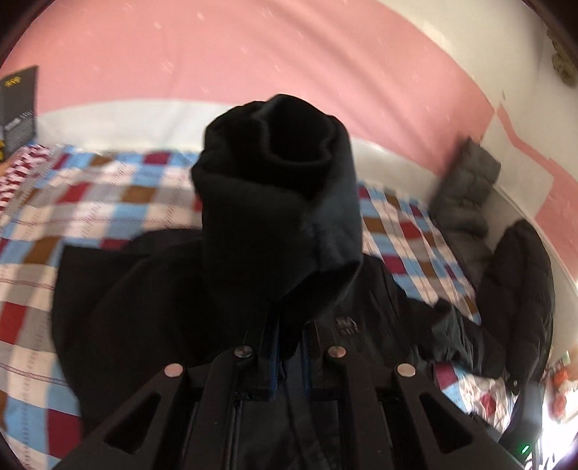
Input: Check: the spot at pixel (382, 247) nearer than 70 centimeters to camera? Reply YES or NO.
Output: YES
Input: How far do you reckon the grey quilted coat at (465, 201) is from the spot at pixel (231, 86)? Answer in centimeters.
Output: 98.0 centimeters
Input: How long would a straight line from the spot at pixel (382, 247) to the spot at pixel (148, 161) be? Answer in centimeters.
Output: 61.6 centimeters
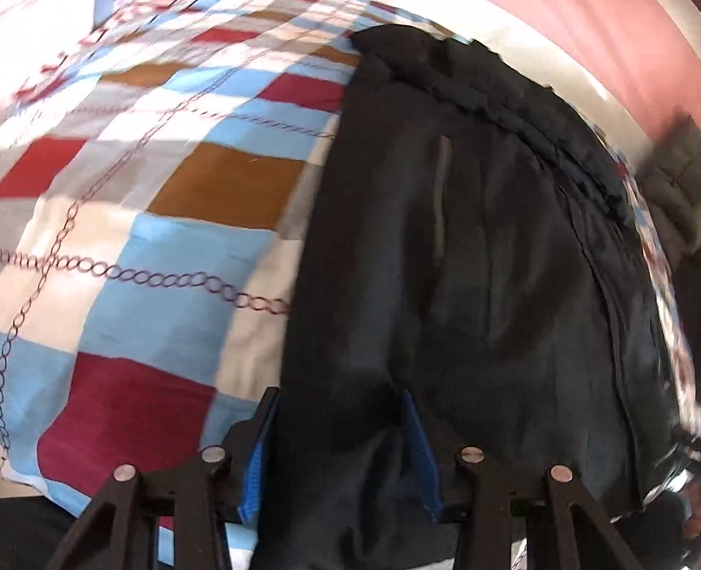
Input: Check: the spot at pixel (417, 377) nearer than 16 centimeters to camera? Reply YES or NO.
Output: YES
Input: How far do you reckon the checked bedspread at (108, 229) is from the spot at pixel (195, 206)? Answer in centimeters.
Output: 4.9 centimeters
Input: How long would a straight line from the large black jacket at (474, 280) to the spot at pixel (504, 378) be? Answer in centimeters.
Output: 5.2 centimeters
